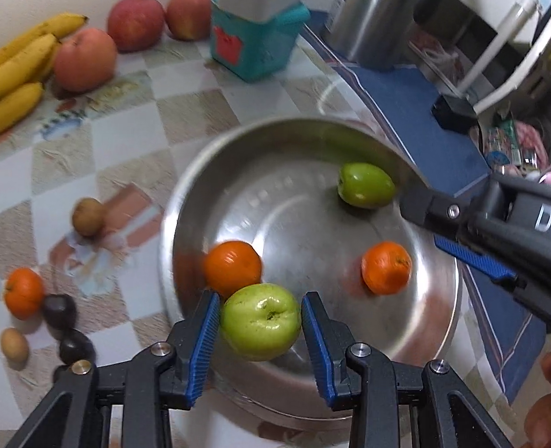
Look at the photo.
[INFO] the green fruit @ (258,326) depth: 106 mm
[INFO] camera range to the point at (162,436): 43 mm
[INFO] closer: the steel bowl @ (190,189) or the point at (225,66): the steel bowl @ (190,189)
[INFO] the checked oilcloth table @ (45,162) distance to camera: 175 mm
